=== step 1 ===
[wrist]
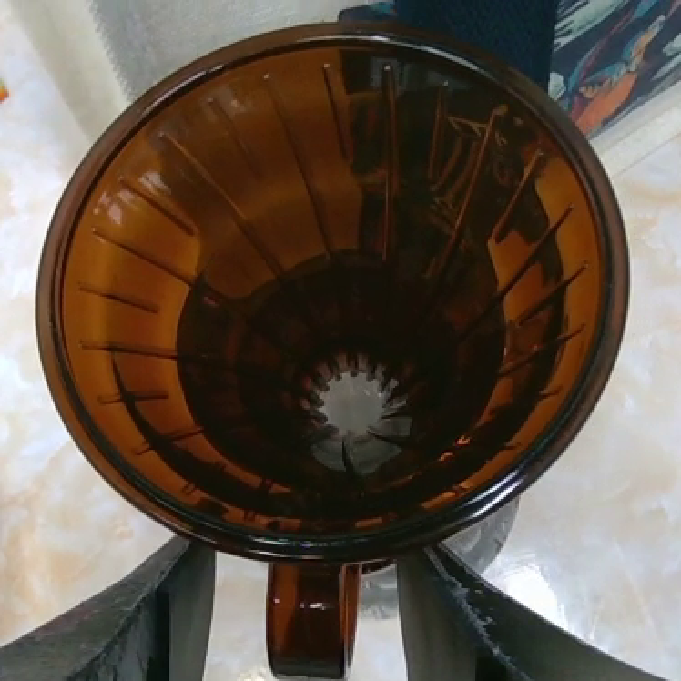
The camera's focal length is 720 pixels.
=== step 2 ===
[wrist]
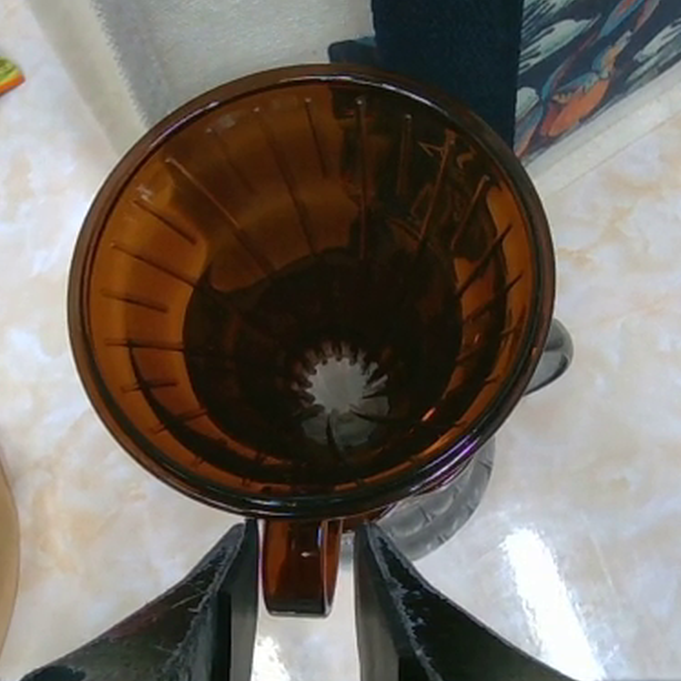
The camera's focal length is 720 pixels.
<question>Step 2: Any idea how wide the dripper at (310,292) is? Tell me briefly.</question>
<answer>Close to 102 mm.</answer>
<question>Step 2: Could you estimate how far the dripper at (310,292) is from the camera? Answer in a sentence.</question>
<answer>That's 201 mm.</answer>
